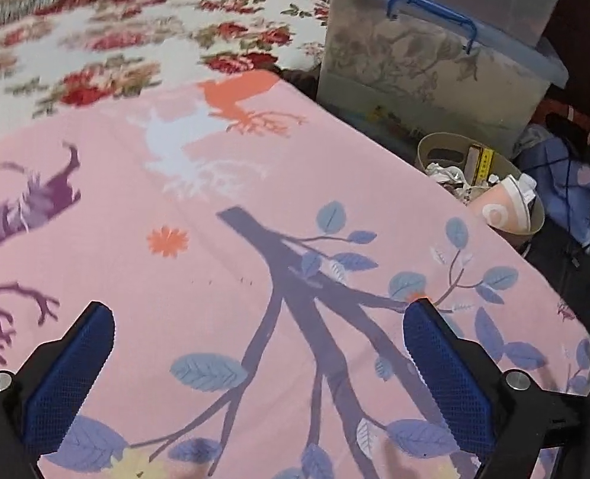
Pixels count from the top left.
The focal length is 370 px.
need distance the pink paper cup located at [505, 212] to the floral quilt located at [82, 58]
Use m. around 0.866 m
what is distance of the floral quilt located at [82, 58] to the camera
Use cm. around 64.6 cm
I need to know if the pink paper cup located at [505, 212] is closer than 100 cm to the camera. yes
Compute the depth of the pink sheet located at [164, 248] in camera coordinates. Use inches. around 10.5 in
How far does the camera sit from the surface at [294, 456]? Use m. around 0.185 m
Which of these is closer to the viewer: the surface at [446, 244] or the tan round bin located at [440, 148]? the surface at [446, 244]
